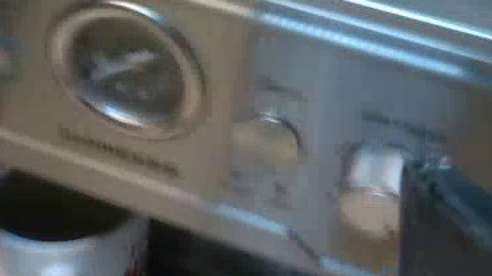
which one is shorter in length in real life, the round button at (266, 138) or the gauge at (118, 56)?
The round button.
Along the horizontal axis of the image, is the mug at (67, 250) left or right of the round button at (266, 138)?
Left.
Taking the round button at (266, 138) as the reference, is the mug at (67, 250) farther or closer from the camera's point of view?
Farther.
Looking from the round button at (266, 138) in the image, is the gauge at (118, 56) up or down?
Up.
